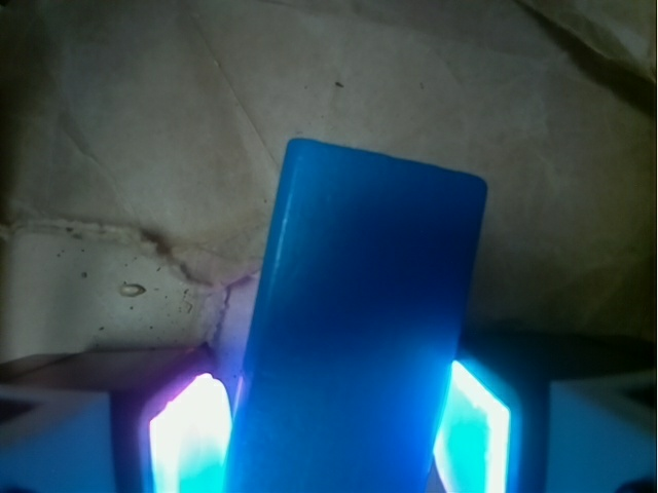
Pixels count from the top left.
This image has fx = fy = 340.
1. Depth estimate for the spot at pixel (537, 308), please. A rough figure will do.
61 mm or so.
2. What's the depth to the spot at pixel (83, 81)? A rough figure will do.
It's 63 mm away.
3. How far is the spot at pixel (186, 39) to the blue block seen at (365, 330)? A rough figure will do.
Roughly 66 mm.
